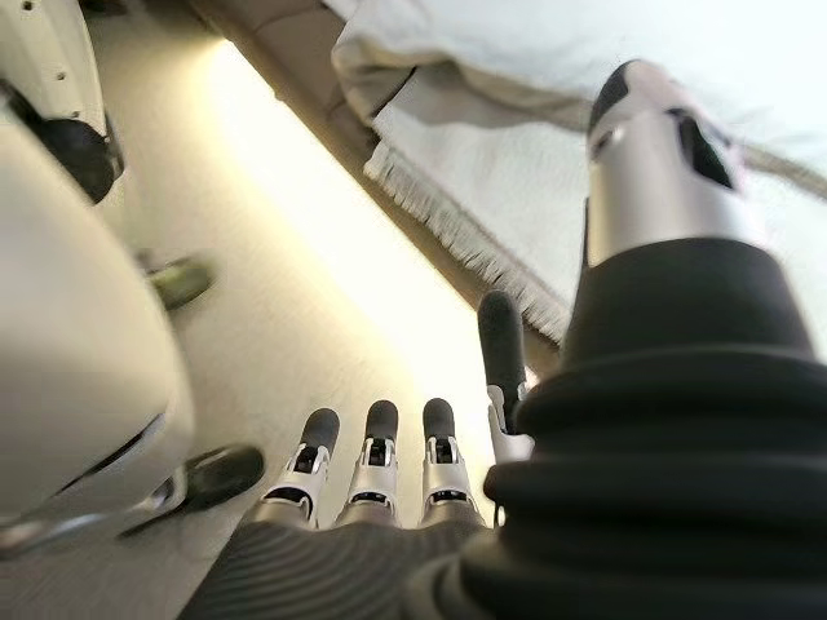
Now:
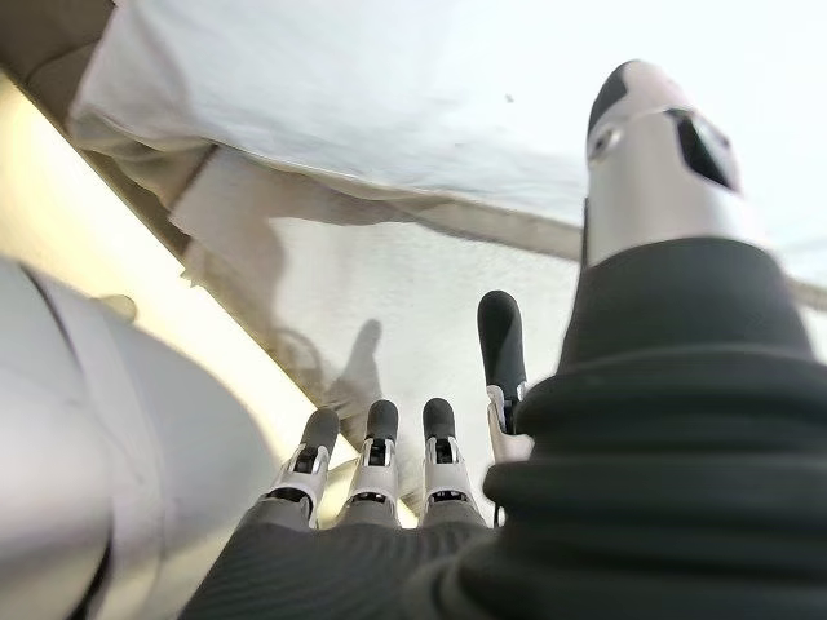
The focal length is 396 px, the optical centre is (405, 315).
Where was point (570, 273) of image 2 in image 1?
hidden
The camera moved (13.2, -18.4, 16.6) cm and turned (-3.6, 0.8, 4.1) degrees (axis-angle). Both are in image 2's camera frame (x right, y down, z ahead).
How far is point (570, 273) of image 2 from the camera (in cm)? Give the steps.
Match in image 1: hidden, so can't triangulate
Estimated depth: about 24.9 cm
